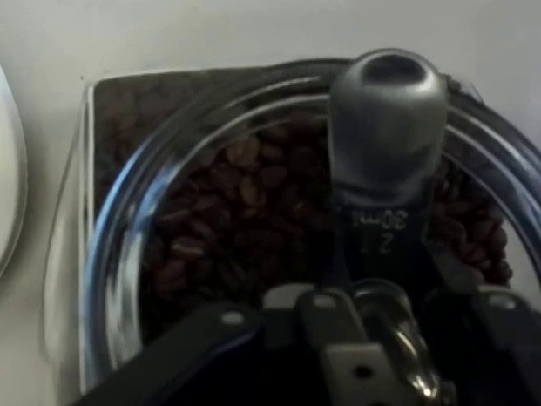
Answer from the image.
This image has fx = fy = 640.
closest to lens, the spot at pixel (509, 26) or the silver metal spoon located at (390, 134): the silver metal spoon located at (390, 134)
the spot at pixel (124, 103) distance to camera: 0.193 m
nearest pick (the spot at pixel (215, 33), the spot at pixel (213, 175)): the spot at pixel (213, 175)
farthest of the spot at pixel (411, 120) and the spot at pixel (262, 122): the spot at pixel (262, 122)
